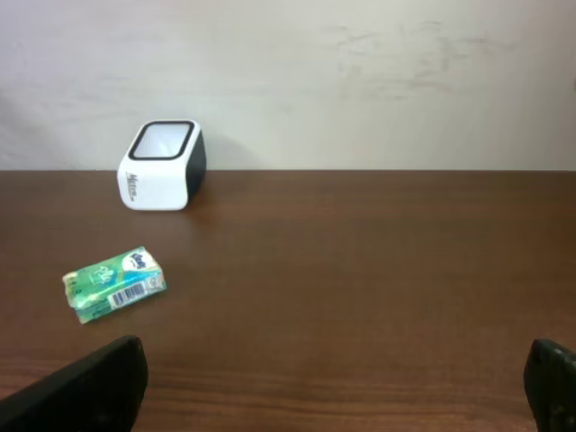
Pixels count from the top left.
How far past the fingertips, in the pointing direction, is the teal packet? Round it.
8 inches

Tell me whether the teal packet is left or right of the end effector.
left

